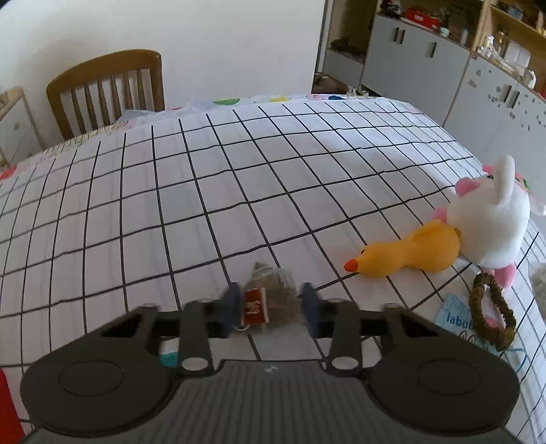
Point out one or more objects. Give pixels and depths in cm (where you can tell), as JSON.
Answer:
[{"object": "white plush bunny", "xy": [488, 222], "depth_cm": 15.4}, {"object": "tea bag", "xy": [275, 297], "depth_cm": 13.9}, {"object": "yellow rubber duck", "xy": [406, 254], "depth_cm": 17.4}, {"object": "checked tablecloth", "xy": [205, 191], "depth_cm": 22.8}, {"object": "blue printed card", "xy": [457, 316], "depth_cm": 15.6}, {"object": "brown braided ring", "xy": [491, 313]}]

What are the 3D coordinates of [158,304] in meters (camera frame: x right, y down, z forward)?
(-0.077, 0.052, 0.158)

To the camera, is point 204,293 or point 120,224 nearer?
point 204,293

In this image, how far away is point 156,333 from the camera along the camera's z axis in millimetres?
76

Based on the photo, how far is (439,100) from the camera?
149.1cm

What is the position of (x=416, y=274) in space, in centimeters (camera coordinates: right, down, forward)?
(12.2, 3.9, 18.7)

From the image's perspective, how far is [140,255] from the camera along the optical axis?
0.590 ft

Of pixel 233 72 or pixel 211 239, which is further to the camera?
pixel 233 72

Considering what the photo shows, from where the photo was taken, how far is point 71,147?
26.7 cm

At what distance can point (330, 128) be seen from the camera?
0.32 m

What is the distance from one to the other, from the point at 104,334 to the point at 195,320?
0.107ft

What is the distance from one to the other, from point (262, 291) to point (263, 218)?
0.285 ft

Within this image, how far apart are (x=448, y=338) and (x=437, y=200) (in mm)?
247

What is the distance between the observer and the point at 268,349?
0.479 ft

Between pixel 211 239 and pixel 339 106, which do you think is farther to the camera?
pixel 339 106

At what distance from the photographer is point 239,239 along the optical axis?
0.648ft

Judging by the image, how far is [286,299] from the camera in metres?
0.14

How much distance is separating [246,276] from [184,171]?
0.430 feet
